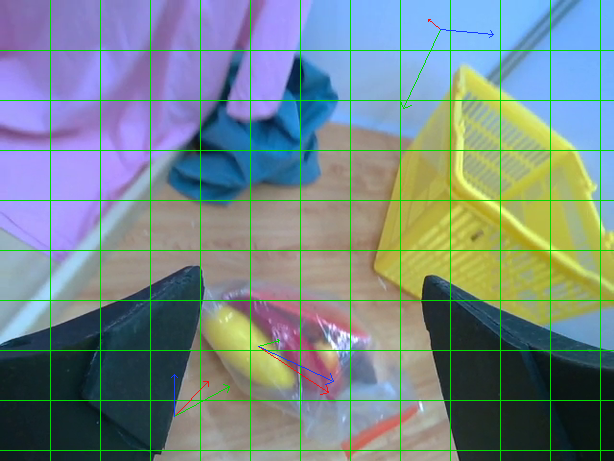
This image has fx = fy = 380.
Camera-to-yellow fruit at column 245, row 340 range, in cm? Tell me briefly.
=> Around 37.2 centimetres.
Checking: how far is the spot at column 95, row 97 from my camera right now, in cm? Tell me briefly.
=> Looks like 43.8 centimetres.
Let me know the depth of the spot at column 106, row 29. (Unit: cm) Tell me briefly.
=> It's 39.6 centimetres away.
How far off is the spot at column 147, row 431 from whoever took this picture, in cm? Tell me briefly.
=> 10.3 centimetres from the camera.
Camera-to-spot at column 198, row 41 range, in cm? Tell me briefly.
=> Maybe 42.8 centimetres.
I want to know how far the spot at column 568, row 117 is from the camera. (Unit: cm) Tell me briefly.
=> Close to 79.1 centimetres.
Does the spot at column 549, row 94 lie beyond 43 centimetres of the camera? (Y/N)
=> Y
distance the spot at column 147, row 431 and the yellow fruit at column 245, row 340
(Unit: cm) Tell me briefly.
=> About 27.5 centimetres apart.
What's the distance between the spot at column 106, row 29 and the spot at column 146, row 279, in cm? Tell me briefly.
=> Roughly 28.0 centimetres in a straight line.
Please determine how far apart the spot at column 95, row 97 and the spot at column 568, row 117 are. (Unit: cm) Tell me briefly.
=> I get 88.1 centimetres.
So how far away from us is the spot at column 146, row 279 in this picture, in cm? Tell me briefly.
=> Maybe 44.8 centimetres.
